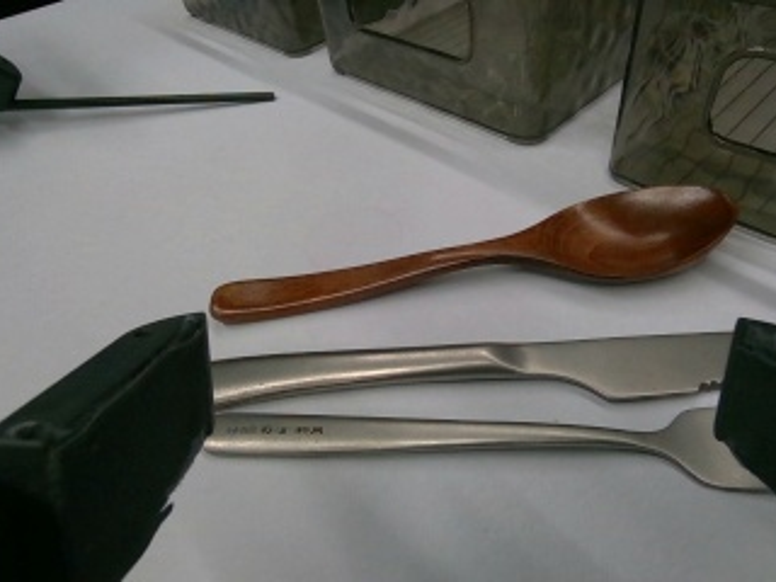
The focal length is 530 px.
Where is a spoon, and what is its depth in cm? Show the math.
Location: (626, 236)
Edges: (212, 296), (733, 221)
Apparent size = √((733 − 212)² + (296 − 221)²) = 526 px
Actual size ≈ 17.9 cm
Distance from the camera = focal length × actual size ÷ apparent size = 530 × 17.9 ÷ 526 = 18.0 cm
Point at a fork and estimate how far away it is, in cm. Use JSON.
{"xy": [272, 435], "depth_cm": 15.3}
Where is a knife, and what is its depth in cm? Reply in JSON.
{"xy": [643, 367], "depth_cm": 15.4}
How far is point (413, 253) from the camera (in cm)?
20.1
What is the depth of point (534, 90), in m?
0.22
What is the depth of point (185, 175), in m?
0.26
